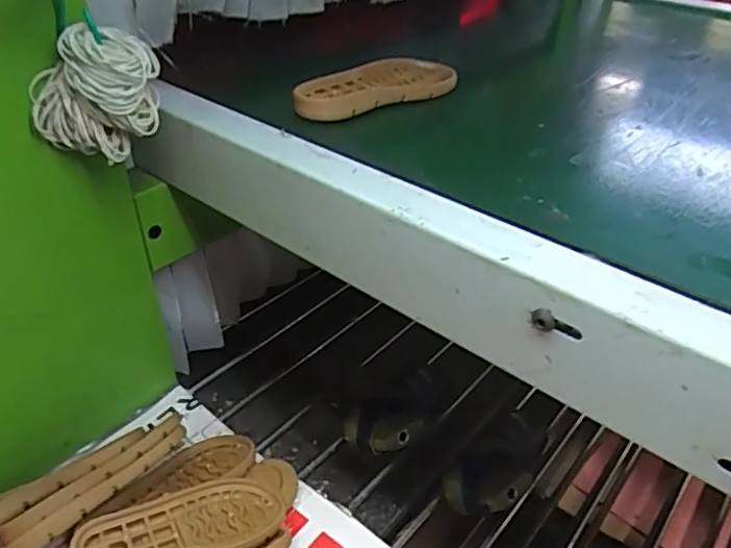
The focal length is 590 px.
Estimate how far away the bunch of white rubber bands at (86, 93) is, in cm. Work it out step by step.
Edges: (109, 27), (109, 165)
Actual span ≈ 10.4 cm
Apparent span = 165 - 27 = 138 px
Distance = focal length · actual span / apparent span = 590 · 10.4 / 138 = 44.5 cm
